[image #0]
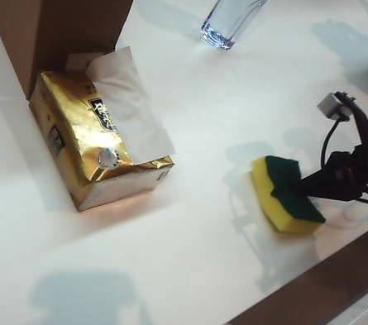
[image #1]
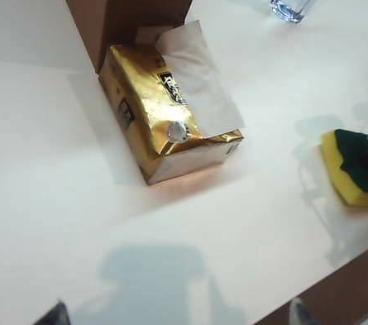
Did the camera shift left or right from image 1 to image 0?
right

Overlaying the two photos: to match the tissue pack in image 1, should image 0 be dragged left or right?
right

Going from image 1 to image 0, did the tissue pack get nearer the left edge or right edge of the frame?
left edge

